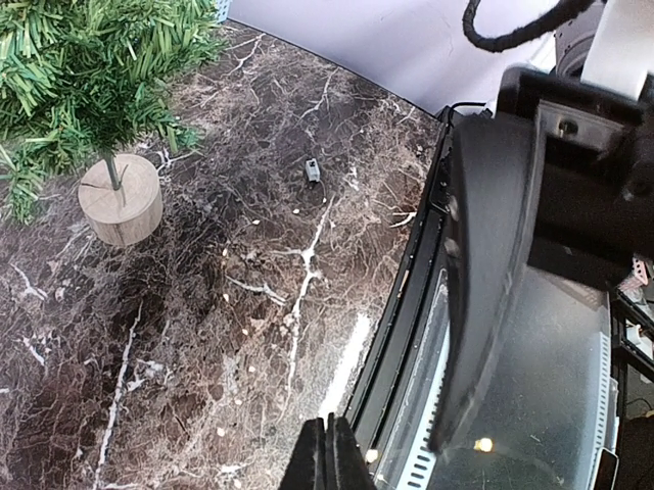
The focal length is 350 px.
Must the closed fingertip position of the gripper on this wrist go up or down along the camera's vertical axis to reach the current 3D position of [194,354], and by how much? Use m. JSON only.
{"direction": "down", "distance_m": 0.055}

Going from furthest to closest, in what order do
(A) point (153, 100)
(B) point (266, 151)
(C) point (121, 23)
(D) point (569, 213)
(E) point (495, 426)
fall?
(B) point (266, 151) → (E) point (495, 426) → (A) point (153, 100) → (C) point (121, 23) → (D) point (569, 213)

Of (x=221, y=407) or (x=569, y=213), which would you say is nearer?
(x=569, y=213)

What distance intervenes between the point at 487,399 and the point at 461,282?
415 millimetres

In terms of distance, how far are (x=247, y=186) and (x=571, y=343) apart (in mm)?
577

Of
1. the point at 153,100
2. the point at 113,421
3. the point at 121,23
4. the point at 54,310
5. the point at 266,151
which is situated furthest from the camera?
the point at 266,151

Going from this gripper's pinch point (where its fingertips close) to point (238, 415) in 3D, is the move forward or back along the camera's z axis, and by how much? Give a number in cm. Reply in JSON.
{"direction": "forward", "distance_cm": 21.7}

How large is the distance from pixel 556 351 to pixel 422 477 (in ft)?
1.022

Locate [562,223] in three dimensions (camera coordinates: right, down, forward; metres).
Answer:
(0.081, -0.008, 0.097)

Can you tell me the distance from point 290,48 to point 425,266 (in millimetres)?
494

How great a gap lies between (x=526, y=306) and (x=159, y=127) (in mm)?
541

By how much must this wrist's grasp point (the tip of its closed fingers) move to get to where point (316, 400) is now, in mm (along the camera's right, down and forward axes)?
(-5, 105, 246)

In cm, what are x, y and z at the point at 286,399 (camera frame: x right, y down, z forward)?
(-3.2, 15.5, 33.0)

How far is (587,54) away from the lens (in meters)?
0.096

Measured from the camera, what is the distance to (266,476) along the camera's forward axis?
287mm

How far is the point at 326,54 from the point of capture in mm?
705

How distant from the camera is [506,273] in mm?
65

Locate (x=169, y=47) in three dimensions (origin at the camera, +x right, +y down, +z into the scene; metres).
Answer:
(-0.084, -0.112, 0.164)

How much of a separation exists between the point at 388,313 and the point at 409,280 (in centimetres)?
5.8

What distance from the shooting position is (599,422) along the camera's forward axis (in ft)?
1.377

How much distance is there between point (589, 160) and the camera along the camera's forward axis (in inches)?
3.22

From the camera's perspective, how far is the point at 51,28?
0.116 metres

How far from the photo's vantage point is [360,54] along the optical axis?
2.209ft

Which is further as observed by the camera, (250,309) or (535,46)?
(535,46)

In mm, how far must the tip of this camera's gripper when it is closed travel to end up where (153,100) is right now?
197

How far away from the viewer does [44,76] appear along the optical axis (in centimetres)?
11.4

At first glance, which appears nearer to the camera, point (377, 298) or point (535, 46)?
point (377, 298)
